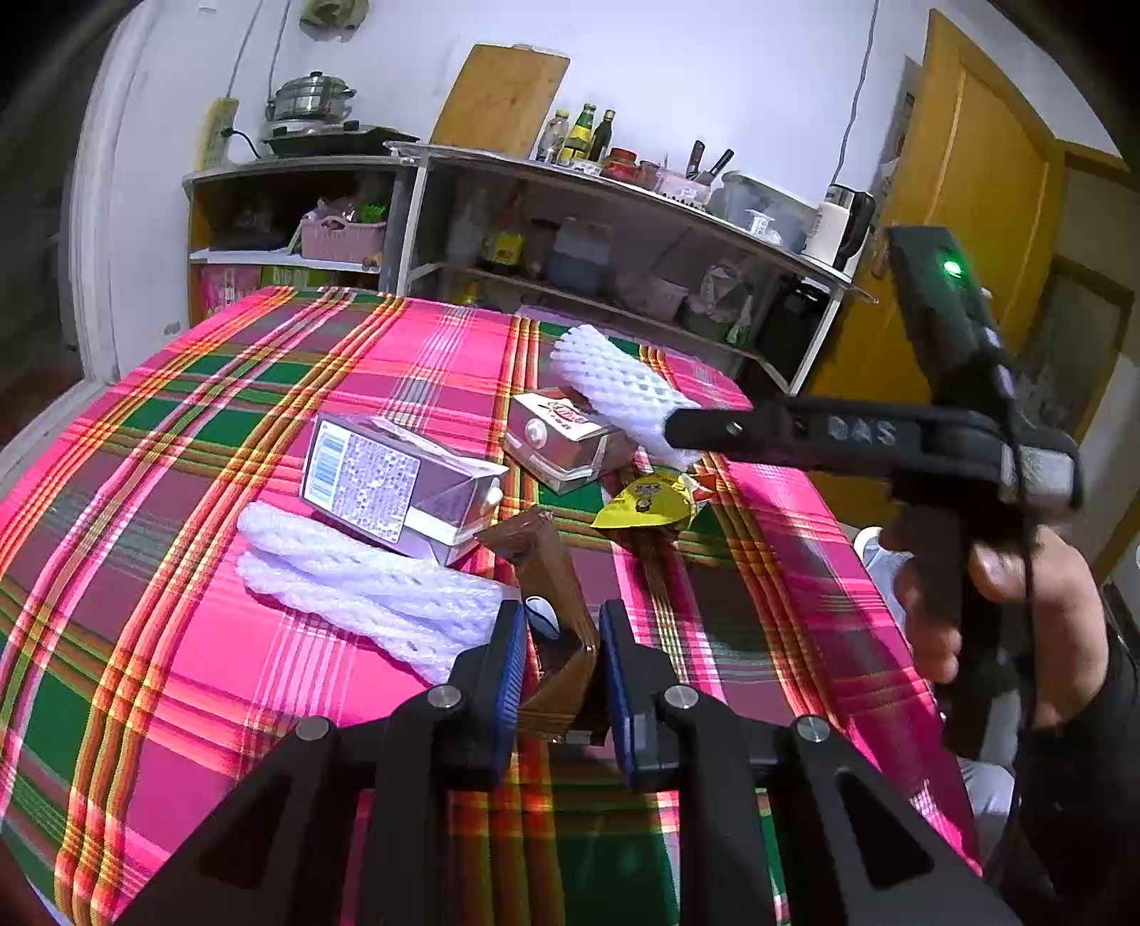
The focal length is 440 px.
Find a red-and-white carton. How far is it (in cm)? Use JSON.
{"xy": [559, 439], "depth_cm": 22.2}
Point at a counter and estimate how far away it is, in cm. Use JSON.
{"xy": [213, 642], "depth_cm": 11.6}
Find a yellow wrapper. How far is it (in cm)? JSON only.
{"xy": [645, 498], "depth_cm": 21.5}
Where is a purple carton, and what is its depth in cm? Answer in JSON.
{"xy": [395, 488], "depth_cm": 14.5}
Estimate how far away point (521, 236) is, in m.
1.067
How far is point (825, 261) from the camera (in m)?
0.778
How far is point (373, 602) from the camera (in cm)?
13.3
